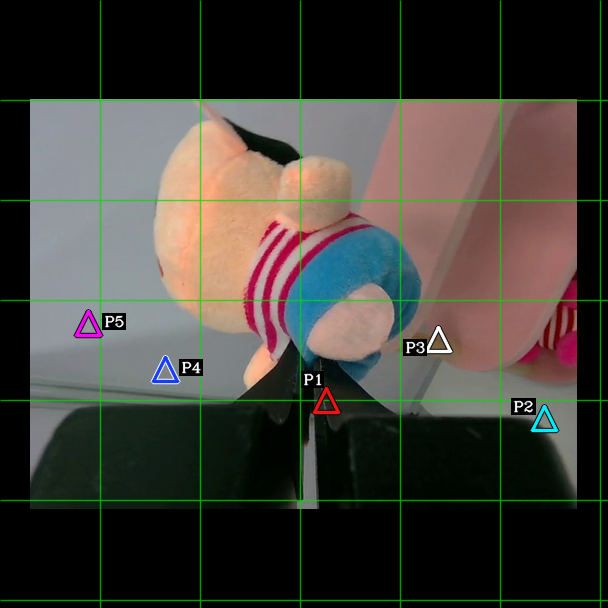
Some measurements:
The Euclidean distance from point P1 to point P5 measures 54.3 cm.
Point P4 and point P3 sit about 44.1 cm from each other.
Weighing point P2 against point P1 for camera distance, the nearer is point P1.
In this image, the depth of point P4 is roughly 56.9 cm.
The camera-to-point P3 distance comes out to 44.3 cm.
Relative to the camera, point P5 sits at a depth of 50.5 cm.
